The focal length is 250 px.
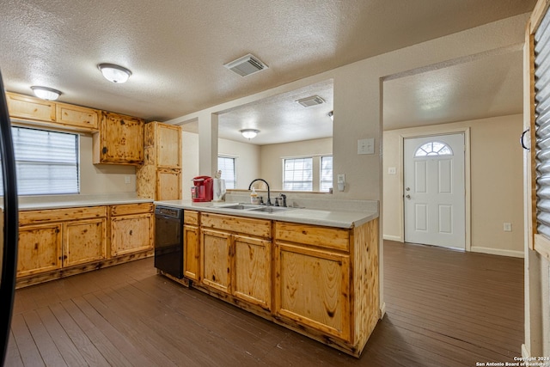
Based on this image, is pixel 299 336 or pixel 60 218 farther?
pixel 60 218

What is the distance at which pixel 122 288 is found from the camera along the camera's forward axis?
271cm

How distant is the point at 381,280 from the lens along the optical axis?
7.20ft

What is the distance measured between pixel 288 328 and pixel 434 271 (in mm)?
2306

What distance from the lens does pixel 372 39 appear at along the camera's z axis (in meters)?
1.90

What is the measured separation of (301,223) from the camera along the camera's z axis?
1.80 m

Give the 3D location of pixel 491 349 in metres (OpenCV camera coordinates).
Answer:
(1.50, 1.15, 1.72)

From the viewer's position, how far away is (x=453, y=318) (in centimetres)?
209

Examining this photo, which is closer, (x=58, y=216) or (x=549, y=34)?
(x=549, y=34)

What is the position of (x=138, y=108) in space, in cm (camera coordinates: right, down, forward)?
(-203, -111, 368)

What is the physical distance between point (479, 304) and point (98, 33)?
13.0 ft

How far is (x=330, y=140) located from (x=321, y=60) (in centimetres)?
409

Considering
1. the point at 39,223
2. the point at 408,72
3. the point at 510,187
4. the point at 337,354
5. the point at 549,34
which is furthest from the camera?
the point at 510,187

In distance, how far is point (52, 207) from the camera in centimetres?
293

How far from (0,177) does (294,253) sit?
159 cm

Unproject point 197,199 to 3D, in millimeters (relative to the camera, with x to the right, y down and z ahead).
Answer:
(-1012, 213, 3225)

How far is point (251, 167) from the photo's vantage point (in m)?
7.09

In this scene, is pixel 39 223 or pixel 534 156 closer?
pixel 534 156

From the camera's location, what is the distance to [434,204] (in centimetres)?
448

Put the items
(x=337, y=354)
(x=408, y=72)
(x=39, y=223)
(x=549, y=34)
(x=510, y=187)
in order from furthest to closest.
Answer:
(x=510, y=187), (x=39, y=223), (x=408, y=72), (x=337, y=354), (x=549, y=34)

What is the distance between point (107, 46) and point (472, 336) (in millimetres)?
3642

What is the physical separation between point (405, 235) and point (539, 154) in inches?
147

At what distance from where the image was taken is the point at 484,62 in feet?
7.42
